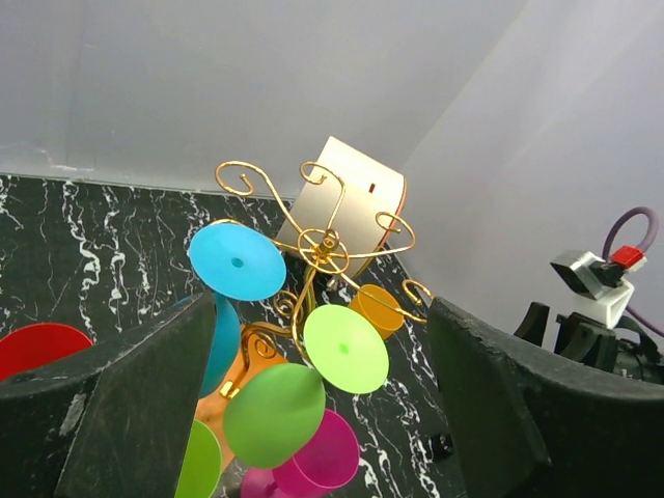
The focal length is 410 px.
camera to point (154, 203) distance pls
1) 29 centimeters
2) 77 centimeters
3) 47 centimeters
2) 77 centimeters
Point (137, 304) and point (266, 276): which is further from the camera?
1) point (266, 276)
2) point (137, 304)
2) point (137, 304)
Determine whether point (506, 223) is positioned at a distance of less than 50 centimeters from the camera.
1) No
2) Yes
1) No
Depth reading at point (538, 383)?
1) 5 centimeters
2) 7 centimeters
2) 7 centimeters
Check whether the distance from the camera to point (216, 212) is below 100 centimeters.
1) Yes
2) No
1) Yes
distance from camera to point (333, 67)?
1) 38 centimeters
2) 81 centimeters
2) 81 centimeters
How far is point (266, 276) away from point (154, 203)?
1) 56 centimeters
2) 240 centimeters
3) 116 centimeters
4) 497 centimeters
1) 56 centimeters
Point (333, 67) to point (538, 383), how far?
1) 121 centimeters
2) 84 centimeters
2) 84 centimeters
